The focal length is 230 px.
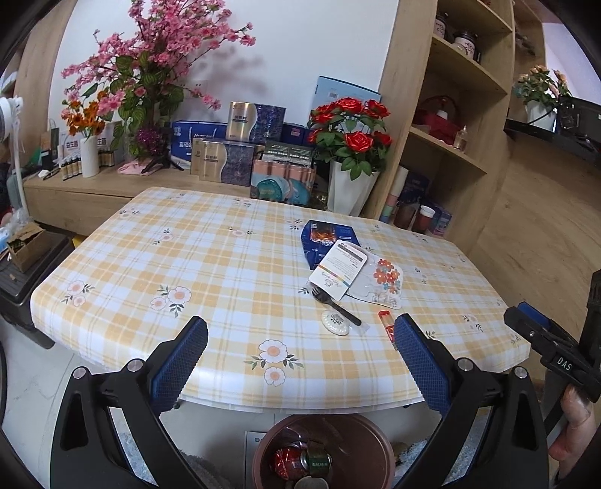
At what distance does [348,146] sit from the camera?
60.8cm

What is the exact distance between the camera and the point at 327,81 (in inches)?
29.19

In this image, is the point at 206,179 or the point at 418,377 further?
the point at 206,179

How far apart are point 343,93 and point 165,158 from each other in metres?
0.829

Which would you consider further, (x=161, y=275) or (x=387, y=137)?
(x=387, y=137)

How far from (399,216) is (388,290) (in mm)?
508

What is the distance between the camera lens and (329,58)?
0.743m

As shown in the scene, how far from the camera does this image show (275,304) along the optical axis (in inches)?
14.46

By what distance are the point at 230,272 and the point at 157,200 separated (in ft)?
1.240

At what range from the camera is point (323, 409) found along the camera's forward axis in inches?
9.79

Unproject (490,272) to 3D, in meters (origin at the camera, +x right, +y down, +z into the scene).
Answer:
(0.793, 0.095, 0.712)

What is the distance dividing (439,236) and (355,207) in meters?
0.466

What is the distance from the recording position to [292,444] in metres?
0.448

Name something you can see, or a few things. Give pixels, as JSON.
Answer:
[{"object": "shelves", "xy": [466, 79]}, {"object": "wall", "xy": [286, 45]}, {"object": "blossoms", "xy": [165, 41]}]

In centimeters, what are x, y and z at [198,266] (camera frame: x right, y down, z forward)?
(-18.3, 3.1, 39.5)

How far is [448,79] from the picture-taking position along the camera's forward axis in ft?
2.245

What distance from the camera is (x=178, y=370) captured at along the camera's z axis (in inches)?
2.91

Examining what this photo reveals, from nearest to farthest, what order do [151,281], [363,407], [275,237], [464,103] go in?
[363,407] → [151,281] → [275,237] → [464,103]
